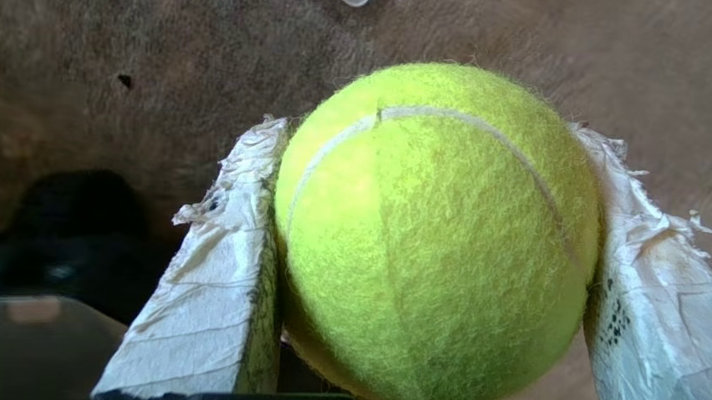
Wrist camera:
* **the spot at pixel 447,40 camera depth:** 49.8 cm
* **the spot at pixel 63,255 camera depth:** 39.8 cm
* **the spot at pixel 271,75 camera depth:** 52.8 cm
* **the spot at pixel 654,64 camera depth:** 49.0 cm
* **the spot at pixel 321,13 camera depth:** 49.9 cm
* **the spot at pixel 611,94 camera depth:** 50.5 cm
